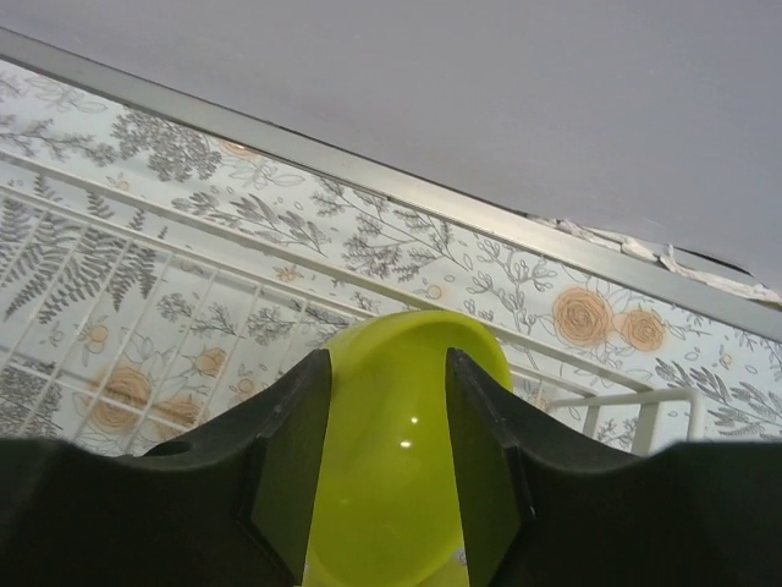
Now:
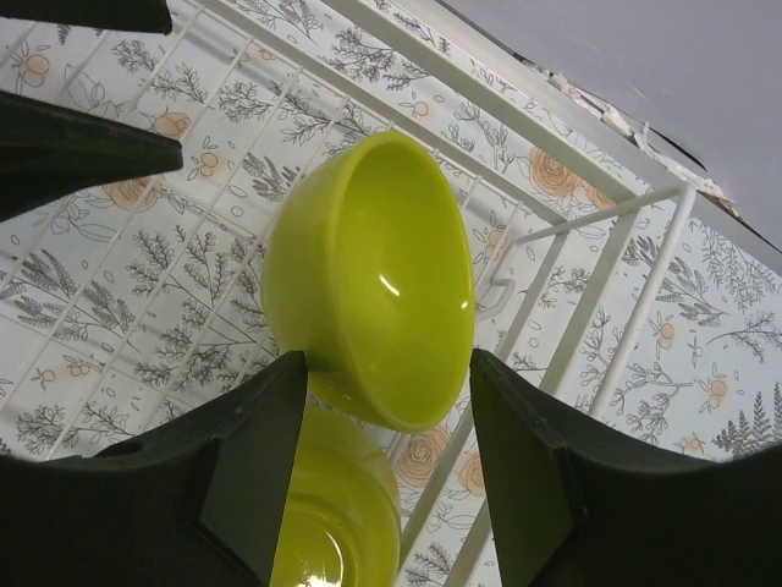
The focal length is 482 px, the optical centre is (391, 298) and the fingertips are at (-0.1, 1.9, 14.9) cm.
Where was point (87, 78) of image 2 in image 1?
[137, 336]
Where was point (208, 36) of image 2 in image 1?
[233, 274]
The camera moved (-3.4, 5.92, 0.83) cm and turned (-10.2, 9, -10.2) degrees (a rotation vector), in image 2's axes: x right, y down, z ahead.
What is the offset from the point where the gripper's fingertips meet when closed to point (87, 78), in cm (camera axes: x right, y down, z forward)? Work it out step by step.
Match in image 1: (137, 336)
Lens distortion: small
Without the rotation = (137, 336) rotated by (10.2, -9, 10.2) degrees = (32, 191)
Disparity in y = 191 - 78 = 113 px
Pixels from centre = 191 - 298 = -107 px
Depth = (focal length × move down - pixels from centre × move ahead) / disparity = (482 × 5.92 - (-107) × 0.83) / 113 = (2853.44 - (-88.81)) / 113 = 2942.25 / 113 = 26.0 cm
Right of the camera ≈ -16.7 cm
Down from the camera ≈ -12.0 cm
From the fingertips = (right, down, depth) - fingertips = (-16.7, -12.0, 26.0) - (-0.1, 1.9, 14.9) = (-16.6, -13.9, 11.1) cm
Is that point where the fingertips would close? no
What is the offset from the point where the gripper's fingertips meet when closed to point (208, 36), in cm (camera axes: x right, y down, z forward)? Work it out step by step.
Match in image 1: (233, 274)
Lens distortion: small
Without the rotation = (233, 274) rotated by (10.2, -9, 10.2) degrees = (153, 144)
Disparity in y = 144 - 36 = 108 px
Pixels from centre = 144 - 298 = -154 px
Depth = (focal length × move down - pixels from centre × move ahead) / disparity = (482 × 5.92 - (-154) × 0.83) / 108 = (2853.44 - (-127.82)) / 108 = 2981.26 / 108 = 27.6 cm
Right of the camera ≈ -10.6 cm
Down from the camera ≈ -15.3 cm
From the fingertips = (right, down, depth) - fingertips = (-10.6, -15.3, 27.6) - (-0.1, 1.9, 14.9) = (-10.5, -17.2, 12.7) cm
Is that point where the fingertips would close? no
